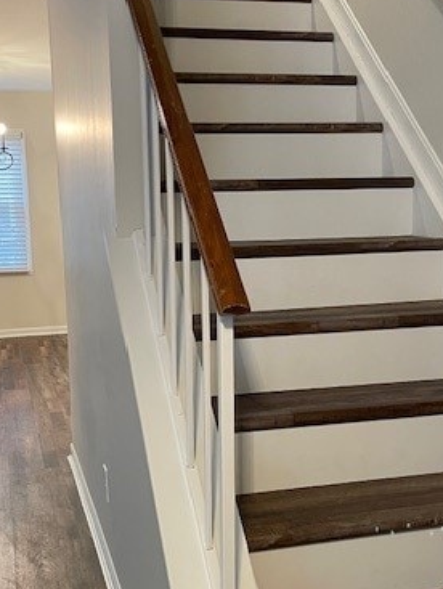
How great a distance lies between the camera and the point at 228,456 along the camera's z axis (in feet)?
4.85

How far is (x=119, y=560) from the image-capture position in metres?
2.54

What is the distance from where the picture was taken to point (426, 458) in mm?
2112

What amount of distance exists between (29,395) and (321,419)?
4.03 m

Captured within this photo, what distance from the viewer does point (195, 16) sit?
10.8 ft

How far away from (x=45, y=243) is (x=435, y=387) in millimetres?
6377

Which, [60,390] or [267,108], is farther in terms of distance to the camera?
[60,390]

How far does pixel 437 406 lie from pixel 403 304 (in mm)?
513

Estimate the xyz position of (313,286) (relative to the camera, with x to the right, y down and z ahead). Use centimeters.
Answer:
(28, -2, 246)

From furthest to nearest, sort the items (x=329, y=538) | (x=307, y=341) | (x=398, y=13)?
(x=398, y=13) → (x=307, y=341) → (x=329, y=538)

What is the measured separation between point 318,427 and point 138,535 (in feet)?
1.92

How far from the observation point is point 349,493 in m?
1.99

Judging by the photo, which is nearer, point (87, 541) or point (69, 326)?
point (87, 541)

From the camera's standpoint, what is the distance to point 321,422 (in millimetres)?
2001

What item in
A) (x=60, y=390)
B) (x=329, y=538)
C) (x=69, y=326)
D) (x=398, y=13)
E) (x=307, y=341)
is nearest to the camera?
(x=329, y=538)

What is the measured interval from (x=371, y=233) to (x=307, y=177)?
0.33 metres

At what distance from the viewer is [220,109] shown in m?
2.97

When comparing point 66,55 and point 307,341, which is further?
point 66,55

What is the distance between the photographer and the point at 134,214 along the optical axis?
7.57ft

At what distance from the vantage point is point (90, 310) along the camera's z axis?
3.00 meters

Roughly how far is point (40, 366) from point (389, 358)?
4820 mm

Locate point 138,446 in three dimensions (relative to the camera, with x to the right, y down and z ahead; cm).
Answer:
(-21, 40, 203)

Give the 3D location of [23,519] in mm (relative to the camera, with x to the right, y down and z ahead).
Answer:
(-876, 993, 3422)
